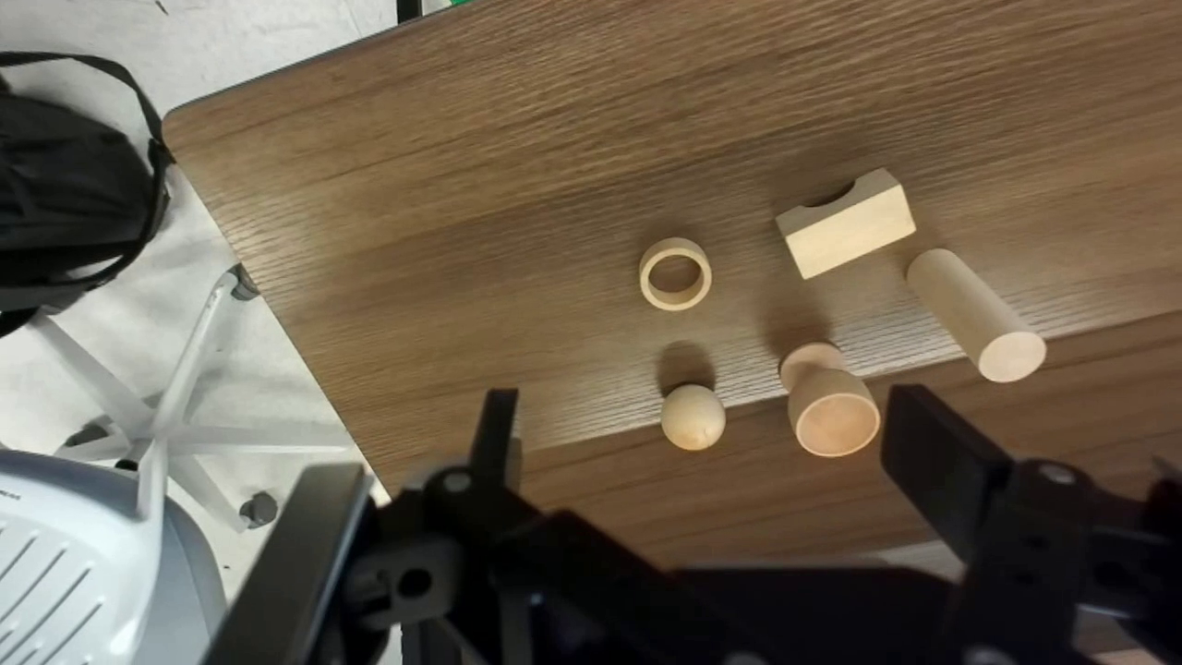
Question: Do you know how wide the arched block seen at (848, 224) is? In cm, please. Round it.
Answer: 3 cm.

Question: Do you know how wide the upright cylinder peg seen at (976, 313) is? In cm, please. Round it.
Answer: 3 cm.

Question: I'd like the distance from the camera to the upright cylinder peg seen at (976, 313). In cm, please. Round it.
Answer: 33 cm.

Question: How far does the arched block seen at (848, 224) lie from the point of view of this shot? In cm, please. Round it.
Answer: 35 cm.

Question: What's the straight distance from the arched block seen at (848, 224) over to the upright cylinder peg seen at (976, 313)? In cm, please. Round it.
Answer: 8 cm.

